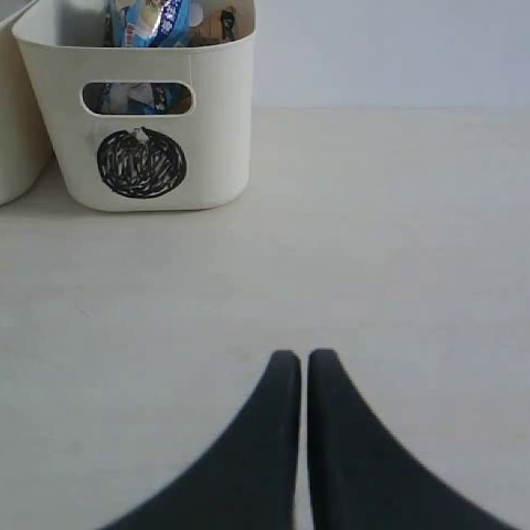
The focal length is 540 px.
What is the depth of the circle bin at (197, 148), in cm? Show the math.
Physical span ≈ 15.6 cm
Opposite edges: (41, 106), (251, 106)
Span in the image = 251 - 41 = 210 px
Depth = focal length * physical span / span in the image = 540 * 15.6 / 210 = 40.1 cm
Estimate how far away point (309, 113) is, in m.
0.650
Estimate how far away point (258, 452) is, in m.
0.077
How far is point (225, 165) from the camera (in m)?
0.455
